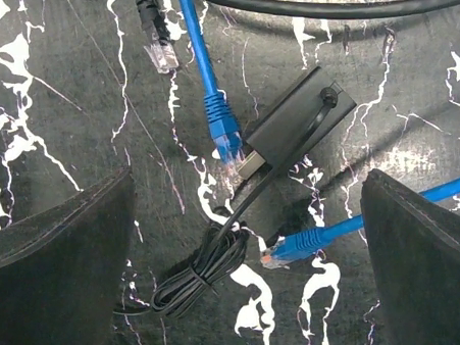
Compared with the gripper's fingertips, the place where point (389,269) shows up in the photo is lower.
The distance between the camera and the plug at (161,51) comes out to 0.22 metres.
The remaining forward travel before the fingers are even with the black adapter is 0.04 metres.
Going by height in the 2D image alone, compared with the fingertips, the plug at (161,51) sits higher.
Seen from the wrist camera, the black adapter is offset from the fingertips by 0.02 metres right.
